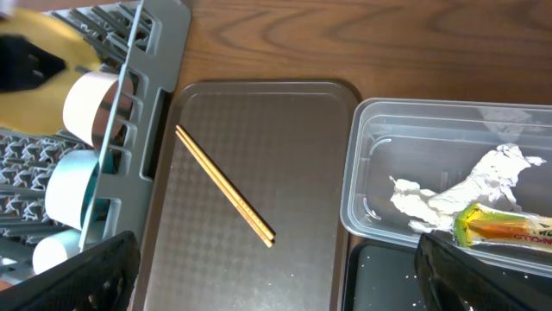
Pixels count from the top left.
(1) Estimate depth: the spot at pixel [417, 184]. Answer in cm. Digits only.
Solution: 32
(2) how far is the spot at pixel [417, 184] from the spot at pixel [281, 23] in real life
Answer in cm. Digits only.
Solution: 31
(3) What is the Euclidean distance between the spot at pixel [348, 214] and the spot at pixel [499, 168] (cm)? Digits only.
Solution: 18
(4) Could you work out the distance between the spot at pixel [526, 103] and the spot at pixel [371, 45] (cm)? Digits only.
Solution: 19
(5) Along the viewing direction, how far away is the spot at pixel [33, 104] (cm)? Digits only.
Solution: 40
